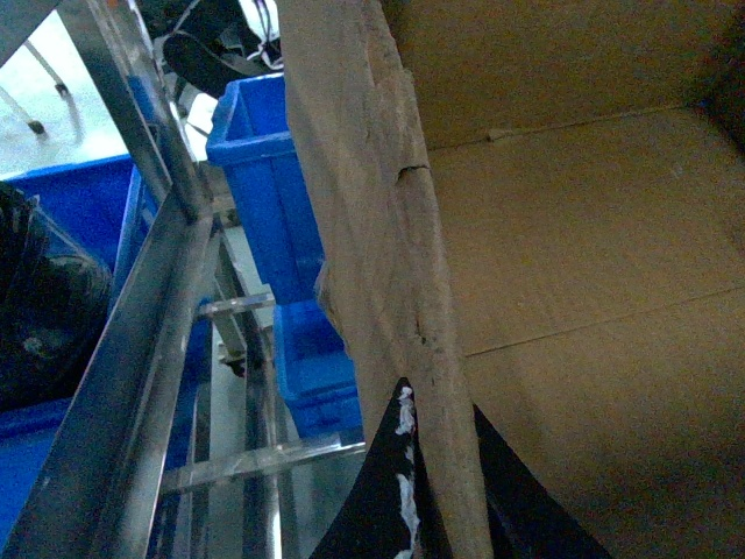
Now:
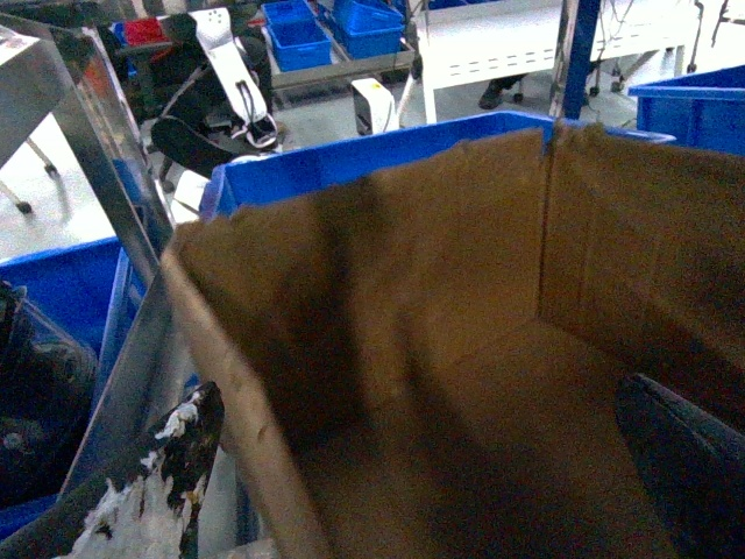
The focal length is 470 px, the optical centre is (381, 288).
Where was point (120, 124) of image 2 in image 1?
[133, 38]
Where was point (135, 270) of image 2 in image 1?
[148, 188]
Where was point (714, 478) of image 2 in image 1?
on the gripper
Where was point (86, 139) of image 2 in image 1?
[97, 46]
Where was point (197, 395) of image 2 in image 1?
on the gripper
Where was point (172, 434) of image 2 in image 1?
on the gripper
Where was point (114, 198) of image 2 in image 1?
[127, 113]
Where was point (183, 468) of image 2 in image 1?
on the gripper
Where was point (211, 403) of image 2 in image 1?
on the gripper
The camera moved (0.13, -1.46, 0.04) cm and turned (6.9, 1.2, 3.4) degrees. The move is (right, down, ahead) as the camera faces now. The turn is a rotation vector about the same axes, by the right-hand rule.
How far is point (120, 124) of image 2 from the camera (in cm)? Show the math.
Same point in image 1: (133, 38)
Lens distortion: small
Without the rotation = (133, 38) rotated by (-6.9, -1.2, -3.4) degrees = (121, 119)
Shift in y = 119 − 124 = -5 px, too small to triangulate
Depth by eye ≈ 61.4 cm
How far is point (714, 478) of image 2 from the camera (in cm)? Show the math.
Same point in image 1: it moves with the camera, so can't triangulate
Depth by eye ≈ 7.4 cm
